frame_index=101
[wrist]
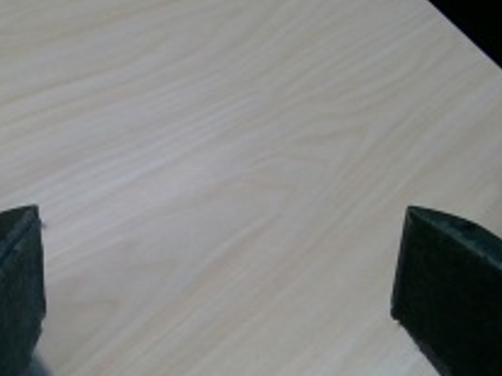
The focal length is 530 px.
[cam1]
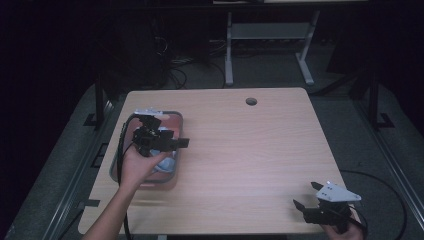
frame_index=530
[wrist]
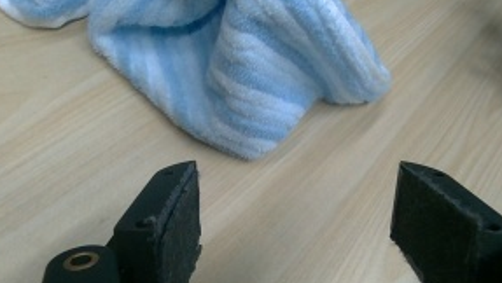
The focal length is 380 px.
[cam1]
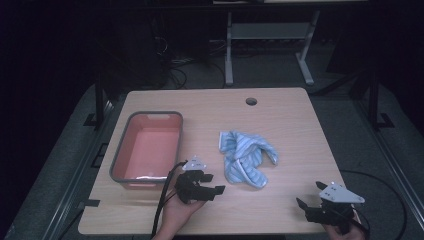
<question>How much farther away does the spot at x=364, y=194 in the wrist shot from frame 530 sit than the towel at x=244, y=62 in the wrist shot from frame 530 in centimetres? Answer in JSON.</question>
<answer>{"answer_cm": 3.6}</answer>
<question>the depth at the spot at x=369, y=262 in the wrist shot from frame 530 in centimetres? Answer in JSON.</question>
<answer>{"answer_cm": 16.5}</answer>
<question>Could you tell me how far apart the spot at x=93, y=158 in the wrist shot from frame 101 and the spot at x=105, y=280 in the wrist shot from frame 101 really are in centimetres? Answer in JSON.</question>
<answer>{"answer_cm": 7.6}</answer>
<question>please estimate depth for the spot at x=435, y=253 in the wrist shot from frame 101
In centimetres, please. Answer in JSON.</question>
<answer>{"answer_cm": 9.2}</answer>
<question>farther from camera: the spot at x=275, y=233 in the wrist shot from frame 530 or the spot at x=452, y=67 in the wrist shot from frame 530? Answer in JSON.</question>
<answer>{"answer": "spot at x=452, y=67 in the wrist shot from frame 530"}</answer>
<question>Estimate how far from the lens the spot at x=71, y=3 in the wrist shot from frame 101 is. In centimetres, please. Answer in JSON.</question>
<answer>{"answer_cm": 35.9}</answer>
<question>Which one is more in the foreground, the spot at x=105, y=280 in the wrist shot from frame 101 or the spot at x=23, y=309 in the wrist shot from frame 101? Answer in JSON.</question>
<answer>{"answer": "spot at x=23, y=309 in the wrist shot from frame 101"}</answer>
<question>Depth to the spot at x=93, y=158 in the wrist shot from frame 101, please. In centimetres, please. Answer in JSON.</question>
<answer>{"answer_cm": 30.0}</answer>
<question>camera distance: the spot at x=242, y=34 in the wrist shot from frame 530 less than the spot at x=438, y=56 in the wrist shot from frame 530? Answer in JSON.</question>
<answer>{"answer": true}</answer>
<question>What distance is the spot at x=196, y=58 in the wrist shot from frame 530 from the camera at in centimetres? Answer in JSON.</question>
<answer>{"answer_cm": 18.7}</answer>
